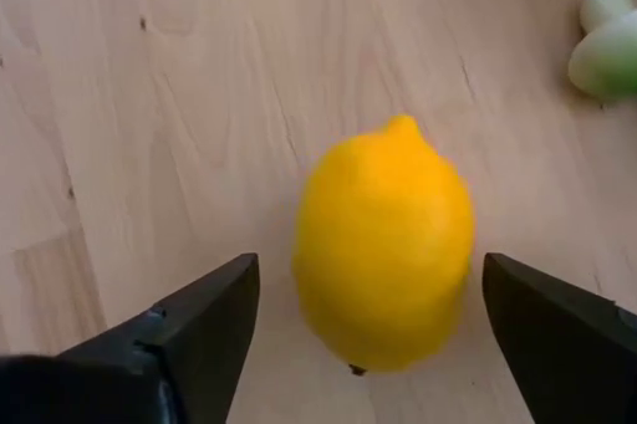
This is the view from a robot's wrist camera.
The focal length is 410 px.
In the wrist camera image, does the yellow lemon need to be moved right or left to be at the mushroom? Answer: right
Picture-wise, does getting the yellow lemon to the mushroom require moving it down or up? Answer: up
